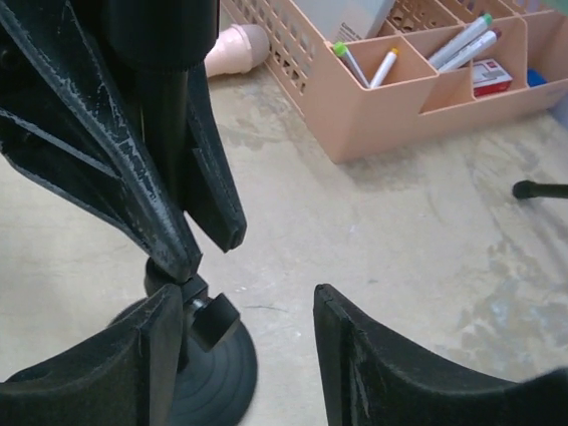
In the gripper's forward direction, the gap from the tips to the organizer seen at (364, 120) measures twenty-five centimetres.
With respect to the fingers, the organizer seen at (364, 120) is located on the right.
